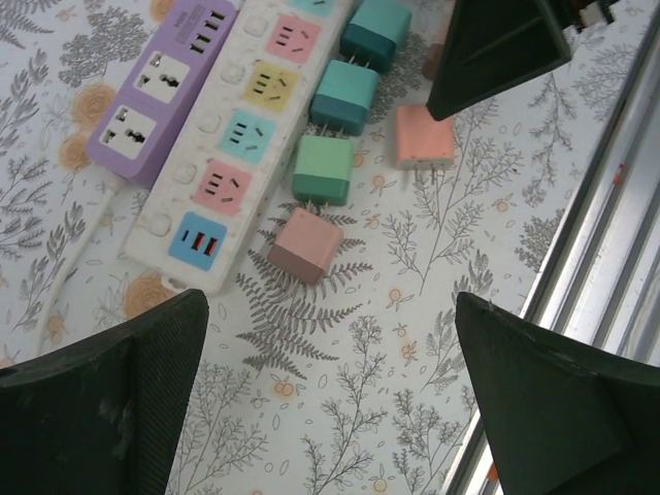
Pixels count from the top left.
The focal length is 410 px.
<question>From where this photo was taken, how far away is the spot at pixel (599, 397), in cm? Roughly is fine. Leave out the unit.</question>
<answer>7</answer>
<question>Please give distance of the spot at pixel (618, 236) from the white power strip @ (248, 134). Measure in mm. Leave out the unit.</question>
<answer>288</answer>
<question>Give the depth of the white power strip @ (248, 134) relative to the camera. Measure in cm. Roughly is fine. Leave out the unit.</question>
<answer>30</answer>
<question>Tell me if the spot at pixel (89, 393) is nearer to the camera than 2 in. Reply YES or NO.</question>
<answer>NO</answer>
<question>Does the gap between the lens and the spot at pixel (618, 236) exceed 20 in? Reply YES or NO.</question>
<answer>NO</answer>
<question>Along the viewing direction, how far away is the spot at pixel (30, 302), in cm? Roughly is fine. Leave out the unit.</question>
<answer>32</answer>
